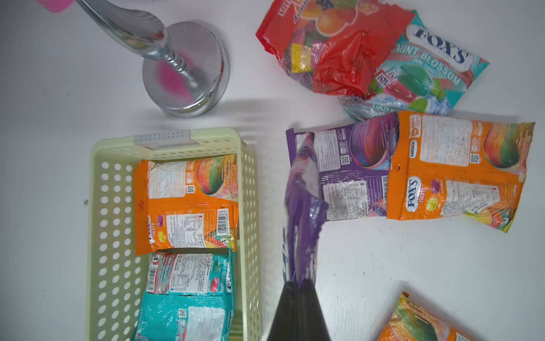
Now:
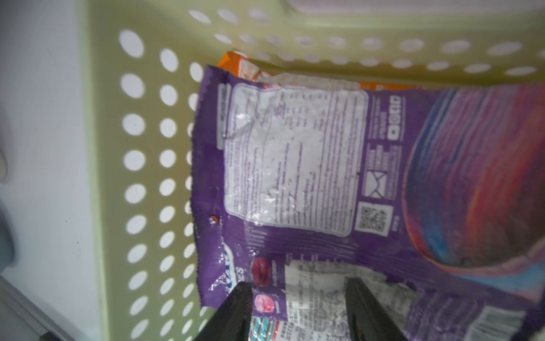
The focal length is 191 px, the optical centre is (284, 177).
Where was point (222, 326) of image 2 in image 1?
on the gripper
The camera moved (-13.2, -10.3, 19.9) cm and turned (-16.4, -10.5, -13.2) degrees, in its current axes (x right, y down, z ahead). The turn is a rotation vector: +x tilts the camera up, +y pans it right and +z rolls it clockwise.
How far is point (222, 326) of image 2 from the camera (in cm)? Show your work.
Same point in image 1: it moves with the camera, so can't triangulate
Depth by eye ~ 6.2 cm
